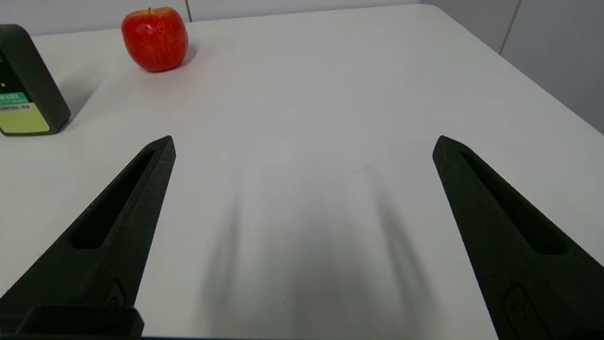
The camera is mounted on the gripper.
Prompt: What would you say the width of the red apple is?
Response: Roughly 3.0 inches

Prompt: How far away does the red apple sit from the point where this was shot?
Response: Roughly 15.8 inches

